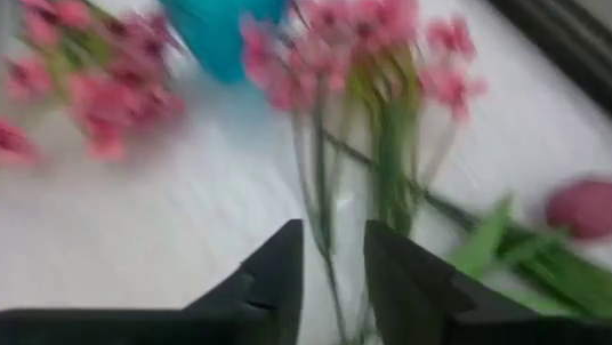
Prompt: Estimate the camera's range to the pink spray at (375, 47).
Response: 214 millimeters

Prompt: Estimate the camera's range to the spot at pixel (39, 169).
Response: 224 millimeters

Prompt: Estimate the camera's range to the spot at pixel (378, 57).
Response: 218 millimeters

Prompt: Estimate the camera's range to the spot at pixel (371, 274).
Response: 98 millimeters

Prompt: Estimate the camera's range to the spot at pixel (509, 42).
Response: 258 millimeters

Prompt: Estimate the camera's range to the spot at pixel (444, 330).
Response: 60 millimeters

